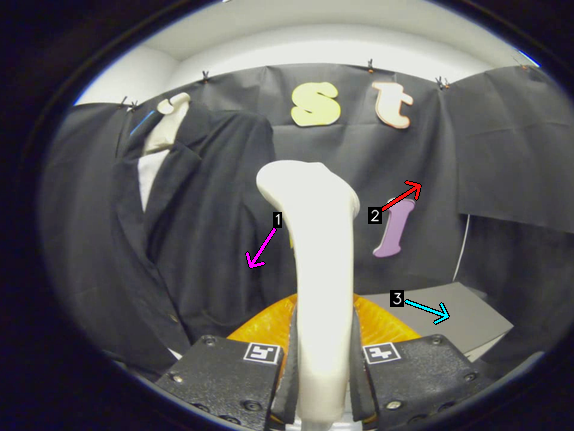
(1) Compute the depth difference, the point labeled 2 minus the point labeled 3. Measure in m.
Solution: About 0.402 metres.
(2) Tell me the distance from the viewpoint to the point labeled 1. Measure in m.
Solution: About 0.295 metres.
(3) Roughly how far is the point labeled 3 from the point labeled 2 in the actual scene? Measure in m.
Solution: About 0.626 metres.
